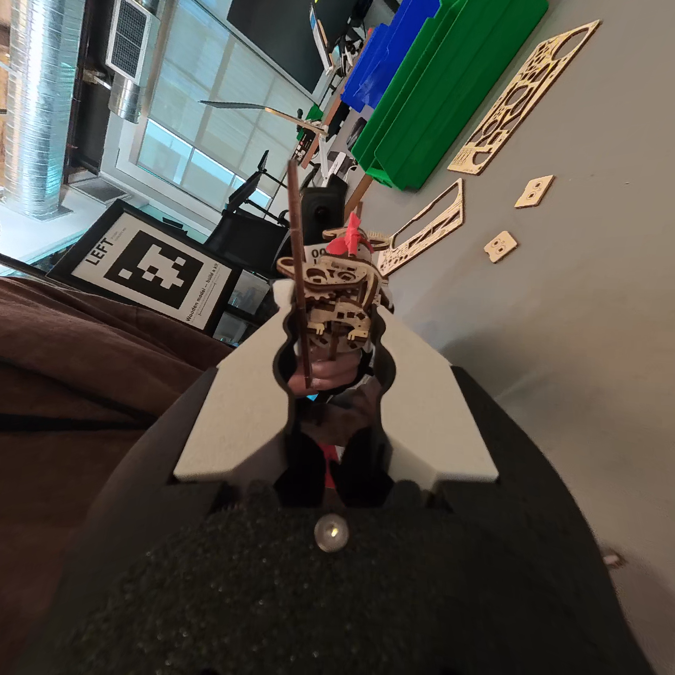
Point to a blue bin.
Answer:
(383,55)

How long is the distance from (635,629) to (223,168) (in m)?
5.794

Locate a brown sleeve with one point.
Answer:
(73, 365)

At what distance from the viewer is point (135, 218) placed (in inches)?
26.28

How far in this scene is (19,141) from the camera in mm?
2524

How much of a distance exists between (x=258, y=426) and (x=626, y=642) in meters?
0.074

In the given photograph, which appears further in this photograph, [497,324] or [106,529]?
[497,324]

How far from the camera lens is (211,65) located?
13.023 feet

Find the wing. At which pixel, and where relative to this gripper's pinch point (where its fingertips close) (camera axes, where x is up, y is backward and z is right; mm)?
(297, 255), offset (21, 27, -17)

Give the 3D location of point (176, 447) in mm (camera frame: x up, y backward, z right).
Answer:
(-27, -68, -39)

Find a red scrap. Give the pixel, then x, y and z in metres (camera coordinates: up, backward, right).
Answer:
(347, 239), at (0.057, -0.166, 0.006)

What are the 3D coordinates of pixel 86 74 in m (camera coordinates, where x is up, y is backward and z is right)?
(3.023, -3.249, -2.882)

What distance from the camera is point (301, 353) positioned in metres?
0.166

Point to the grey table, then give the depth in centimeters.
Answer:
(566, 365), 19.1 centimeters

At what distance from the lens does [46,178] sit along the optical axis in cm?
280.5

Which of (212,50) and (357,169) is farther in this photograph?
(212,50)

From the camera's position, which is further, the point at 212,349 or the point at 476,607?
the point at 212,349

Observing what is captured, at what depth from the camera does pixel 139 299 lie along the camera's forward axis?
0.616 meters

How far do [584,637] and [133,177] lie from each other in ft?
19.980

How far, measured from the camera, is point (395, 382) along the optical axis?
0.286ft

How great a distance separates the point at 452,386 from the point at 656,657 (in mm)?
158

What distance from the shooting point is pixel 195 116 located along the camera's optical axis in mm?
4273
